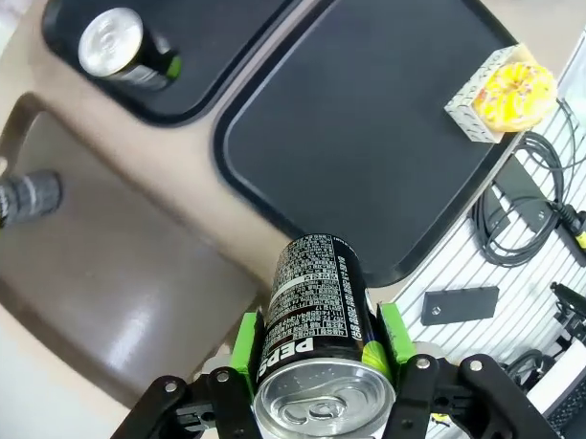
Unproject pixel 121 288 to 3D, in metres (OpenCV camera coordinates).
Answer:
(-0.205, 0.082, 0.375)

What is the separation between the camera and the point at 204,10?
0.999ft

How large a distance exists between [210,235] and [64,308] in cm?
23.8

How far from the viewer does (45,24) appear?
0.954ft

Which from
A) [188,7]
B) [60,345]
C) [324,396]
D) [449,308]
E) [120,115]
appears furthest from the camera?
[449,308]

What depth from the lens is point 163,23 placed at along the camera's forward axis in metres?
0.31

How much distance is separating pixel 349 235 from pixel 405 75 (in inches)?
7.13

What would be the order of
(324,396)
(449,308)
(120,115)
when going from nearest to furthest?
(324,396), (120,115), (449,308)

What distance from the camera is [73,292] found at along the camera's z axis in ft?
1.23

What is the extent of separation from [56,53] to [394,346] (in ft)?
1.42

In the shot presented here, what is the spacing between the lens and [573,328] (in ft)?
1.88

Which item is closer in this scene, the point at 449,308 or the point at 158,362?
the point at 158,362

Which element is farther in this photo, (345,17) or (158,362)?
(158,362)

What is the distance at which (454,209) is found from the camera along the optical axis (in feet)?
1.18

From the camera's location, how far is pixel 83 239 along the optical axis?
14.12 inches

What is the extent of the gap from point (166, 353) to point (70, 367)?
154 millimetres

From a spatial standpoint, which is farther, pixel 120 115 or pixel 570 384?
pixel 570 384

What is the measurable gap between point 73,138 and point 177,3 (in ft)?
0.61

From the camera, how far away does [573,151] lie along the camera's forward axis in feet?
1.64

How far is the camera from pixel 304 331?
0.12 meters

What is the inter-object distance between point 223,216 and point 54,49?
11.37 inches

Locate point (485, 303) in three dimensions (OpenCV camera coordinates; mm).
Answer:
(351, 153, 554)

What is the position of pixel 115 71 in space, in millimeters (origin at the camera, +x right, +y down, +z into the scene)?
(-129, -108, 214)
